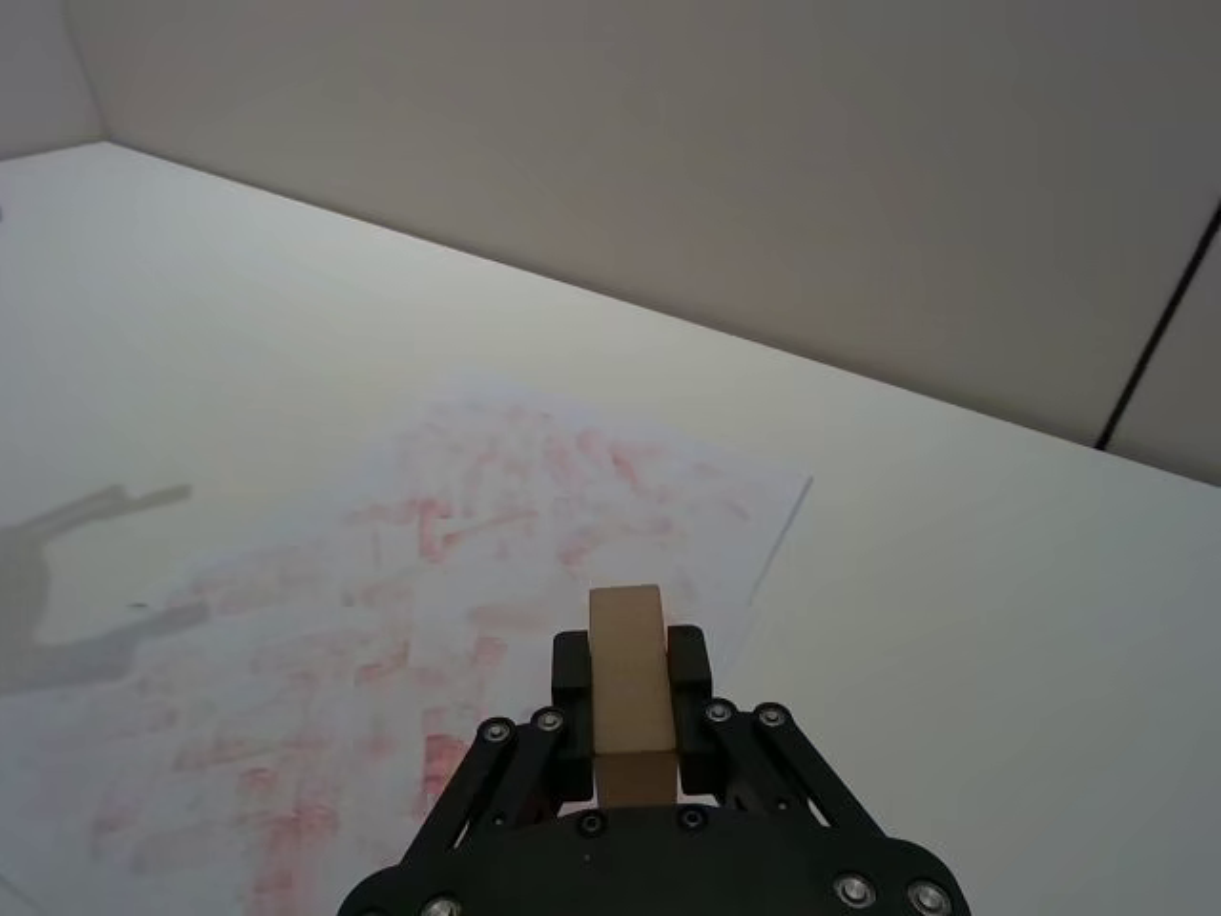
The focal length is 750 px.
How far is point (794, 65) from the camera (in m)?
0.38
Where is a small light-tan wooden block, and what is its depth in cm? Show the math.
Position in the image: (630, 697)
Edges: (592, 699), (670, 693)
Span in the image = √((670 − 592)² + (699 − 693)²) = 78 px
Physical span ≈ 1.6 cm
Distance from the camera = focal length × physical span / span in the image = 750 × 1.6 / 78 = 15.4 cm
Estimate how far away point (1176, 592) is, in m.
0.31
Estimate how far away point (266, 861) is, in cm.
21.8
